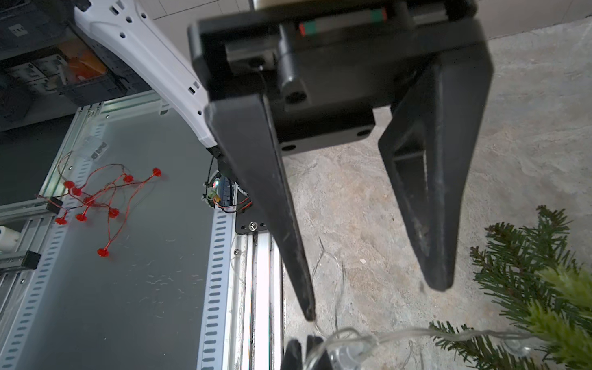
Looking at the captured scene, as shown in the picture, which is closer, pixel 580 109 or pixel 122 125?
pixel 580 109

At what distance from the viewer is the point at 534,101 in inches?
19.76

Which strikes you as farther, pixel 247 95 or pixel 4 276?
pixel 4 276

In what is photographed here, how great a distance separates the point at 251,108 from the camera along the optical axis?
3.55 inches

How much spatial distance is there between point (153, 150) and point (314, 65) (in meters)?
0.678

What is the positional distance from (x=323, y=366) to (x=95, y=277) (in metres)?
0.605

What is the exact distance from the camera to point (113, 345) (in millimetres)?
451

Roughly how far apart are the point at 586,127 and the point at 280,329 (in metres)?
0.602

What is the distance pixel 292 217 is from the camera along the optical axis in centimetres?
9.9

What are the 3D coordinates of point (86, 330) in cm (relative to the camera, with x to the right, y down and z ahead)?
(-36.2, 23.5, 47.5)

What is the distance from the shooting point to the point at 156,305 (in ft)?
1.537

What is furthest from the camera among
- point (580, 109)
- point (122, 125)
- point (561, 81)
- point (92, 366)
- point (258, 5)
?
point (122, 125)

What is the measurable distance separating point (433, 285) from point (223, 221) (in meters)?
0.461

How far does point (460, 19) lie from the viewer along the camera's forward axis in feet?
0.297

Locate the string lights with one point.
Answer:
(412, 333)

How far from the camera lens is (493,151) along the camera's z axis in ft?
1.542

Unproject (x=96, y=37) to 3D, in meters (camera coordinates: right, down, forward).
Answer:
(-0.224, -0.154, 0.318)

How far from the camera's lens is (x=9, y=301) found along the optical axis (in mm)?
545
